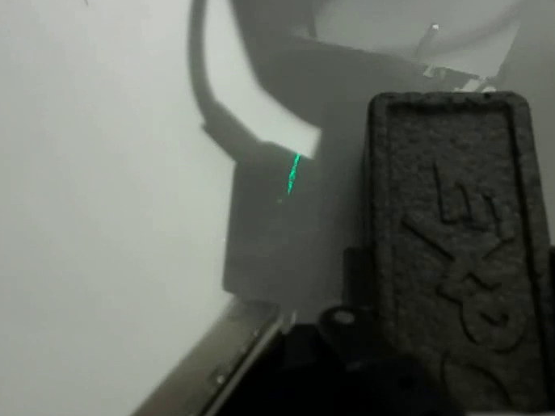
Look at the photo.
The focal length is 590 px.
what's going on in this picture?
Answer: a dark, rough-textured block with markings on it sits by a gripper's jaws, with a grey shadow and a small green streak of light on the pale surface behind.
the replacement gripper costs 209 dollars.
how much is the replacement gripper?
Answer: 209 dollars
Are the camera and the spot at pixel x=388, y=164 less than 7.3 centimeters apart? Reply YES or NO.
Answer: NO.
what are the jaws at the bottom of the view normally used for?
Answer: gripping and holding things
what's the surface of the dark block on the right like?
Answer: rough and grainy, with line markings
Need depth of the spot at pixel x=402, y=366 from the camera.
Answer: About 9.7 centimeters.
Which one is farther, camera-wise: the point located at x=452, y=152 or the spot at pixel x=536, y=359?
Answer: The point located at x=452, y=152.
